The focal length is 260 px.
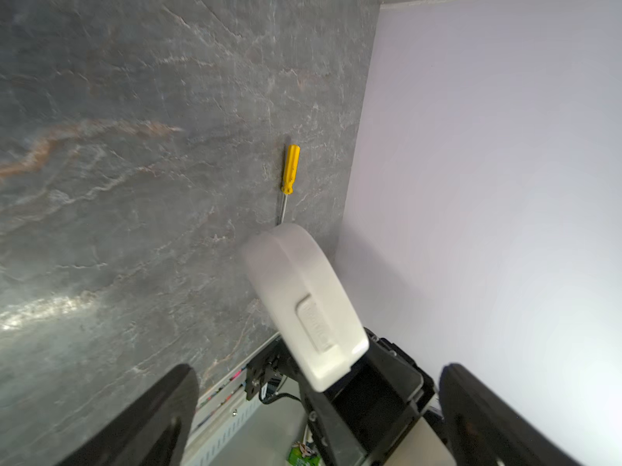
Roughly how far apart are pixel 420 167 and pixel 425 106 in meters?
0.131

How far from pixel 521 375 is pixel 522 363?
1.21 inches

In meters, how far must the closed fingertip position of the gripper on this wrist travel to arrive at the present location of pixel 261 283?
0.047

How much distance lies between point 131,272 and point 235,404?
299mm

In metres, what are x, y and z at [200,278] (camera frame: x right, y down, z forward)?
(-0.122, 0.047, 0.294)

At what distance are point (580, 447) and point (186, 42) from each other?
1014mm

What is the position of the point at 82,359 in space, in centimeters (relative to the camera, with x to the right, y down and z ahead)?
(-17.5, 9.1, 20.4)

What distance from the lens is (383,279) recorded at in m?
0.712

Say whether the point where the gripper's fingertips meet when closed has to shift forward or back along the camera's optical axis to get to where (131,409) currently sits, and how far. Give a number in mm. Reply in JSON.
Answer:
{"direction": "back", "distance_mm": 24}

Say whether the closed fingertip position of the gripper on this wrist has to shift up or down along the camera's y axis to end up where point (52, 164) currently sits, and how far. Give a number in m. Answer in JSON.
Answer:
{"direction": "up", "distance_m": 0.089}

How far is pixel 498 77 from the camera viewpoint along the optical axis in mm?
546

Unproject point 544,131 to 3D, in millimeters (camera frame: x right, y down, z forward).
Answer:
(477, -194, 526)

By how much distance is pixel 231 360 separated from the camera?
38.3cm

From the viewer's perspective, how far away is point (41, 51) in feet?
0.486

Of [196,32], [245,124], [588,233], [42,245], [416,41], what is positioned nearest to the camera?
[42,245]

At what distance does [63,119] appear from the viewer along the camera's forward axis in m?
0.163

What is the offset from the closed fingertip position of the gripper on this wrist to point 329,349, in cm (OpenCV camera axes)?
(0.8, 0.3, 3.0)

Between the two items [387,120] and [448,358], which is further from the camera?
[448,358]

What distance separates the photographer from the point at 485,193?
584 mm

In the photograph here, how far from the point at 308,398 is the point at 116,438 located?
125 mm

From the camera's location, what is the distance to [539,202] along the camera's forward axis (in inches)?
21.56

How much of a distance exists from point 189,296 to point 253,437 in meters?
0.373

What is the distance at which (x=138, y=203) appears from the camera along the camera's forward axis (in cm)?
21.5

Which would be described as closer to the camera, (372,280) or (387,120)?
(387,120)

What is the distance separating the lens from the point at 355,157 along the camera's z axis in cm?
67.9

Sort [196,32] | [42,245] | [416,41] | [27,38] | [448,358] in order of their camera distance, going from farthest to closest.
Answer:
1. [448,358]
2. [416,41]
3. [196,32]
4. [42,245]
5. [27,38]

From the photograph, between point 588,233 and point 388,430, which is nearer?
point 388,430
